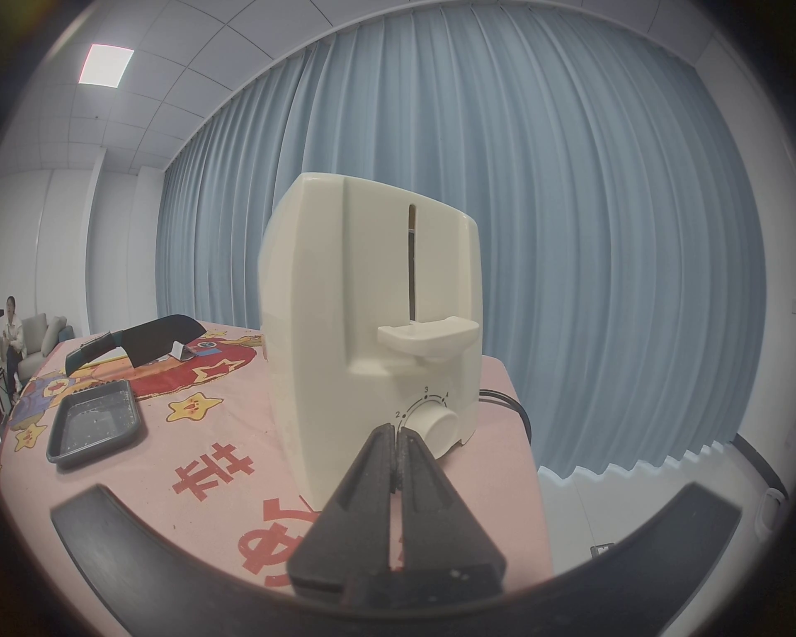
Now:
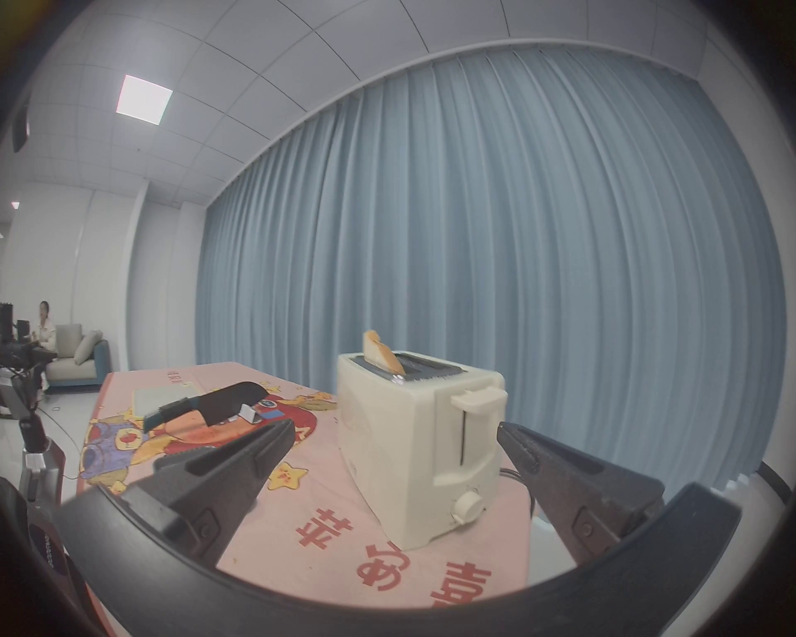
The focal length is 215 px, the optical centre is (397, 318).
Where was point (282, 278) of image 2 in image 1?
[240, 231]
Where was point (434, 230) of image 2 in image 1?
[401, 169]
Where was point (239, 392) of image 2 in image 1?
[168, 325]
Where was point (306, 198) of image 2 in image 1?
[266, 145]
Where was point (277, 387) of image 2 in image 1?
[224, 332]
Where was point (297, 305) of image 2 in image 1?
[255, 259]
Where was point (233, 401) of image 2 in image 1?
[163, 338]
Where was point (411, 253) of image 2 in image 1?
hidden
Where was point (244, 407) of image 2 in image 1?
[175, 344]
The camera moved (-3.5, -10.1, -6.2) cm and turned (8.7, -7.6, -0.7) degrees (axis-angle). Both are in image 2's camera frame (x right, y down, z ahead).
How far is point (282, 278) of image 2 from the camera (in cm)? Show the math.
Same point in image 1: (240, 231)
Lens distortion: too large to triangulate
Estimated depth ≈ 145.1 cm
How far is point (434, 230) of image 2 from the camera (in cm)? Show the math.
Same point in image 1: (401, 169)
Lens distortion: too large to triangulate
Estimated depth ≈ 95.9 cm
